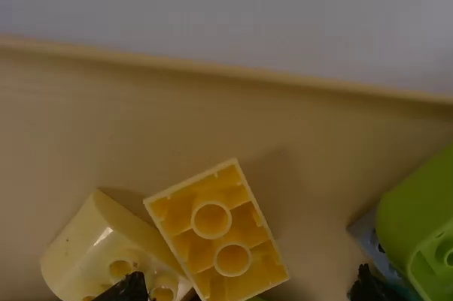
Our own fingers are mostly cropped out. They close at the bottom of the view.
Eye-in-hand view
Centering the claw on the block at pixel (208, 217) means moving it 0.6in left and 0.7in up.
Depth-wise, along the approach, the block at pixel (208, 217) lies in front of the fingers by 0.7in.
